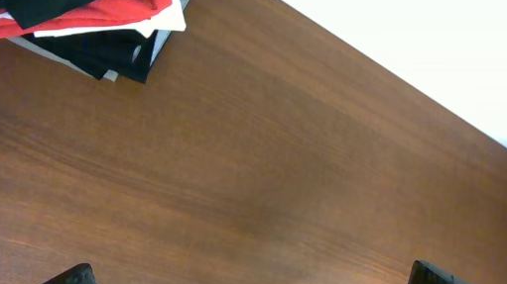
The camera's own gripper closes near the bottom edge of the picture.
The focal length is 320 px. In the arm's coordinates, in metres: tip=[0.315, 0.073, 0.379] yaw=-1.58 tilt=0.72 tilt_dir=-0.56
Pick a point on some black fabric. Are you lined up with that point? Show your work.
Black fabric: pixel (98, 50)
Going straight down, the gripper lands at: (136, 225)
Error right in the picture ≈ -0.064 m
Error up in the picture ≈ 0.222 m
Picture right, in the arm's axes = (cos(yaw), sin(yaw)) = (cos(-1.58), sin(-1.58)) = (-0.009, -1.000)
Picture up, in the arm's axes = (-sin(yaw), cos(yaw)) = (1.000, -0.009)
Move = error right · picture right + error up · picture up = -0.064 · (-0.009, -1.000) + 0.222 · (1.000, -0.009) = (0.223, 0.062) m
New position = tip + move = (0.315, 0.073) + (0.223, 0.062) = (0.538, 0.135) m
Length of the move = √(0.223² + 0.062²) = 0.231 m
Lined up (within 0.02 m)? 0.231 ≥ 0.02, so no
